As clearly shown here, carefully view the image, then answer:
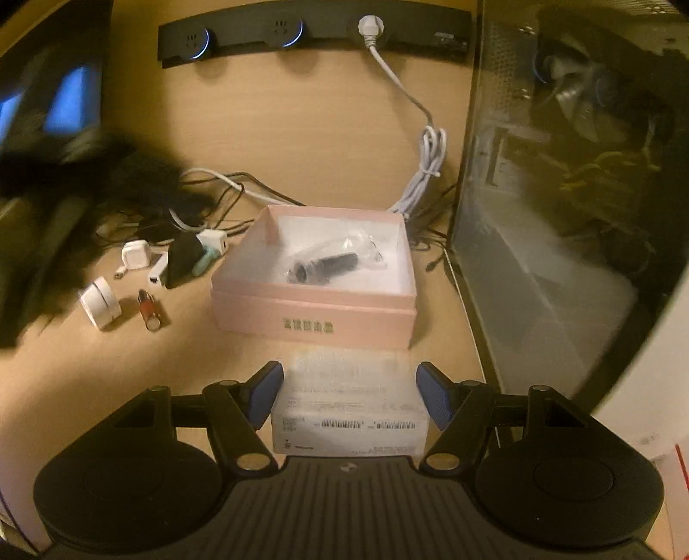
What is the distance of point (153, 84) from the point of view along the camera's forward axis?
1.329ft

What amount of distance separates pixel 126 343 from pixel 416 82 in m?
0.518

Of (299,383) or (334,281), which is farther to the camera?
(334,281)

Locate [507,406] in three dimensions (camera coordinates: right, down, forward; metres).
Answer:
(0.045, 0.032, 0.077)

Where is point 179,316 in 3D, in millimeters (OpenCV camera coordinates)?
(-197, 31, 342)

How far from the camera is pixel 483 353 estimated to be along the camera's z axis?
0.275 meters

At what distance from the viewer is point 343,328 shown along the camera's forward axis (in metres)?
0.307

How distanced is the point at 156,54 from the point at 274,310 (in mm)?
512

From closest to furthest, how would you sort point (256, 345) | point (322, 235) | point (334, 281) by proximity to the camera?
point (256, 345), point (334, 281), point (322, 235)

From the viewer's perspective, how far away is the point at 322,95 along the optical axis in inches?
16.56

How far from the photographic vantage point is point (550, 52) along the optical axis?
161 mm

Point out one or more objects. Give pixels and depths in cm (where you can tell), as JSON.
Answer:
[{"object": "black adapter", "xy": [183, 260], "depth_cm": 39.2}, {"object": "clear plastic bag", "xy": [327, 262]}, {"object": "glass-sided computer case", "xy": [572, 194]}, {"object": "pink box", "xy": [314, 316], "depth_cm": 30.1}, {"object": "round white reel", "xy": [99, 302], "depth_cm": 28.9}, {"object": "red stick", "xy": [149, 309], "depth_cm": 32.0}]

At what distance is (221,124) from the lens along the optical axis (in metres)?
0.453

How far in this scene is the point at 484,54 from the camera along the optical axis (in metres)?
0.284

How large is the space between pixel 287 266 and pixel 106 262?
328 mm

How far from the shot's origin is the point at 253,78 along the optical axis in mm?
408

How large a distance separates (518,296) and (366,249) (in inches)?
9.77

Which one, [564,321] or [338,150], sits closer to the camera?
[564,321]
